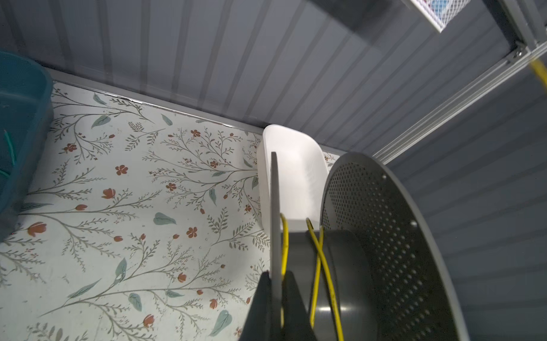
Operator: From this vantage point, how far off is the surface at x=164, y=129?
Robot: Approximately 15.3 inches.
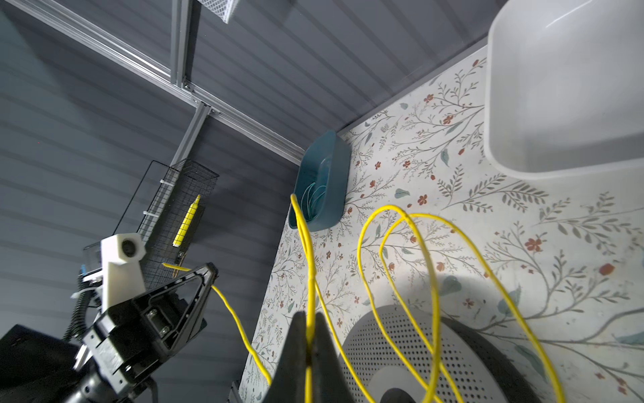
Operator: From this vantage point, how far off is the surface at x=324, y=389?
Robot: Approximately 2.3 inches.
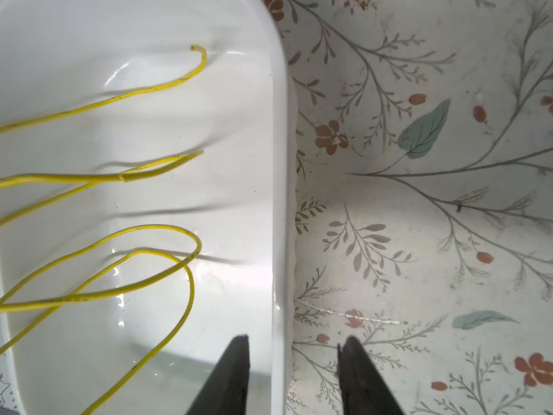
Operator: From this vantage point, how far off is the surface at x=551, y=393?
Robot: Approximately 6.0 inches.
